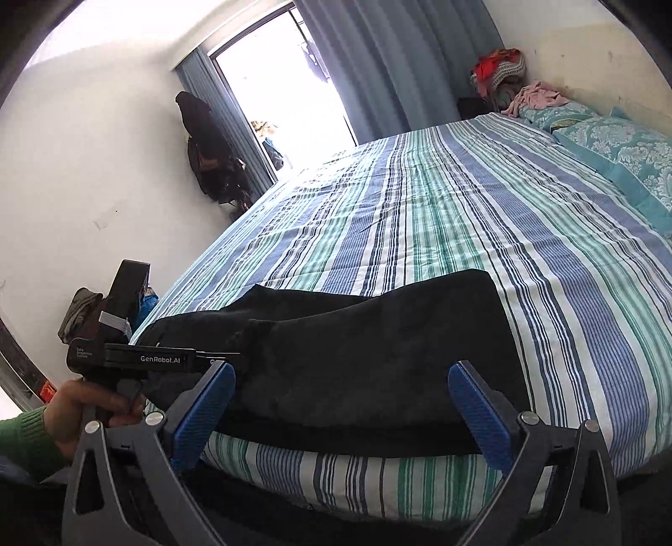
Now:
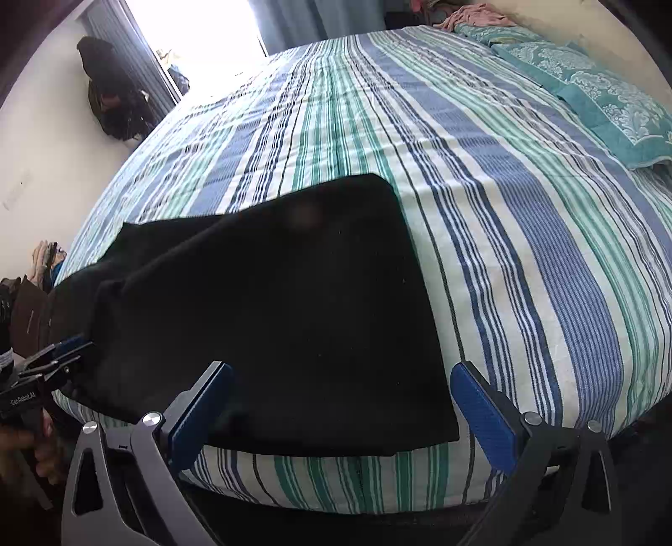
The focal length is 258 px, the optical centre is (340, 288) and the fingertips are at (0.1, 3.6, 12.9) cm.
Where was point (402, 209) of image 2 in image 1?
[501, 300]
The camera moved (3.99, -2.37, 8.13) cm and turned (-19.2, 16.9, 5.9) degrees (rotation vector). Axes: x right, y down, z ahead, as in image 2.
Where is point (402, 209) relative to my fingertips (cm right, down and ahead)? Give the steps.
Match in image 1: (501, 300)
Lens distortion: too large to triangulate
Depth ≈ 19.0 cm
Right of the camera ≈ 4.9 cm
Down from the camera ≈ -6.2 cm
Offset = (right, down, depth) - fingertips = (4.9, -6.2, 19.0) - (0.1, 3.6, 12.9) = (4.8, -9.8, 6.1) cm
Between the fingers? no
